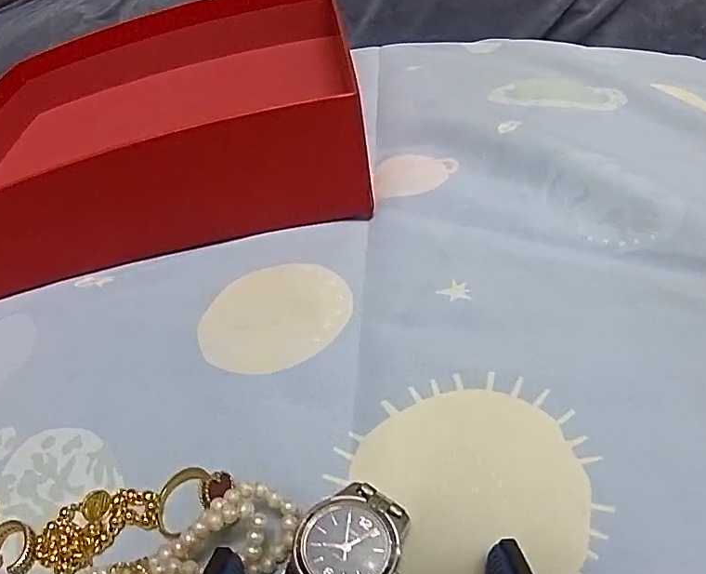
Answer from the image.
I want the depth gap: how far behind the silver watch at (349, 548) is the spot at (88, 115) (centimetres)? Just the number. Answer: 23.9
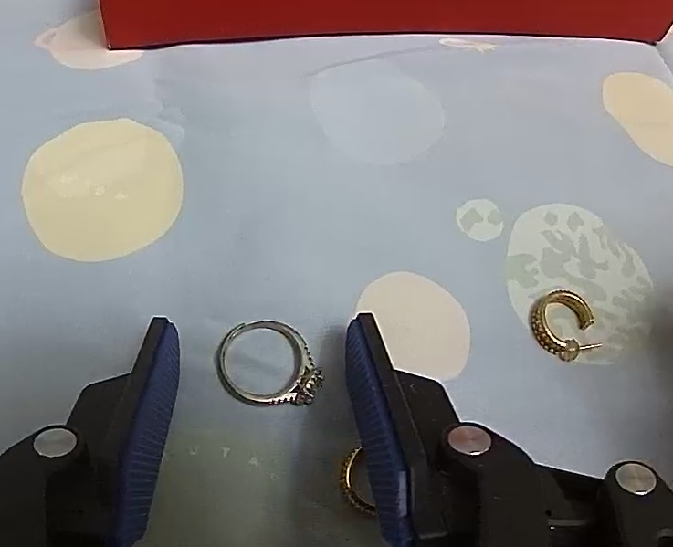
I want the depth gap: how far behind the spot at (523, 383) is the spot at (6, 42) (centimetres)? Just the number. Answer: 2.5
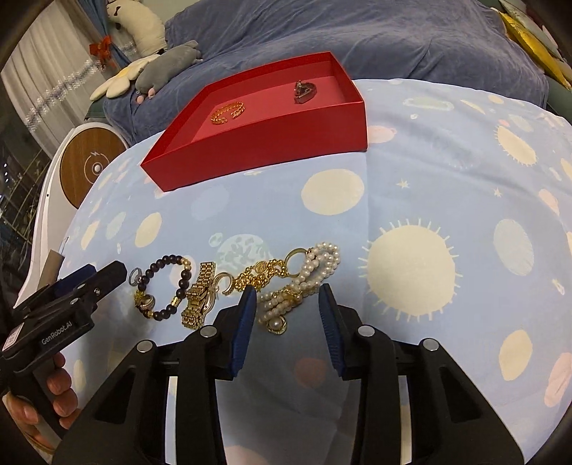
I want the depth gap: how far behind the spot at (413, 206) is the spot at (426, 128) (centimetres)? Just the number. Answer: 3.2
